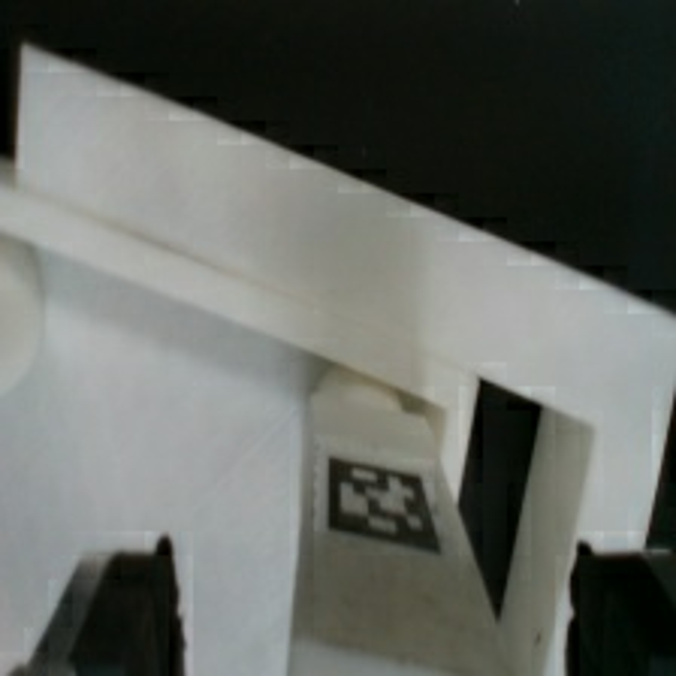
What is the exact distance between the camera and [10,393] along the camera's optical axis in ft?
0.476

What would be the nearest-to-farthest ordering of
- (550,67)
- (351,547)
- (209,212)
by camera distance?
(351,547)
(209,212)
(550,67)

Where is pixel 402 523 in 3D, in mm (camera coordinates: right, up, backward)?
(11, -19, -85)

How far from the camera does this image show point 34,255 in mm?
138

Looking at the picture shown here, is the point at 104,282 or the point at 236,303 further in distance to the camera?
the point at 104,282

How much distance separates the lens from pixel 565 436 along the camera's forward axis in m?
0.137

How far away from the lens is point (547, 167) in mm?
144

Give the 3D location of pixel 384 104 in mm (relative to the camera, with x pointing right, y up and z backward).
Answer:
(12, 38, -141)

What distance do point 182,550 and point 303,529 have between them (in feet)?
0.289

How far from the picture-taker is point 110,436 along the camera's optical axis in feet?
0.485

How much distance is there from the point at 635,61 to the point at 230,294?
0.407 ft

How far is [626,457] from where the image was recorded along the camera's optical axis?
125mm

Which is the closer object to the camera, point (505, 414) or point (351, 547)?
point (351, 547)

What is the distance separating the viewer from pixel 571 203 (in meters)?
0.146

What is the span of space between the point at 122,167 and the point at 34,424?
66mm

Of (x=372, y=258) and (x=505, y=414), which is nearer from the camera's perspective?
(x=372, y=258)

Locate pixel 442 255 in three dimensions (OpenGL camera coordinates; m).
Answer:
(0.025, 0.011, -0.118)

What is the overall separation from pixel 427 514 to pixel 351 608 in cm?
2.6

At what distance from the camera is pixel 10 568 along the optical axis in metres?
0.152

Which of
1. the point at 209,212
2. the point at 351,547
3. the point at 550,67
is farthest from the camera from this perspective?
the point at 550,67

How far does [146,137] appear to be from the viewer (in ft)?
0.369

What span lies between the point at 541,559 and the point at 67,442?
14.5cm

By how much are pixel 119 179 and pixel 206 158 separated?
0.068 ft
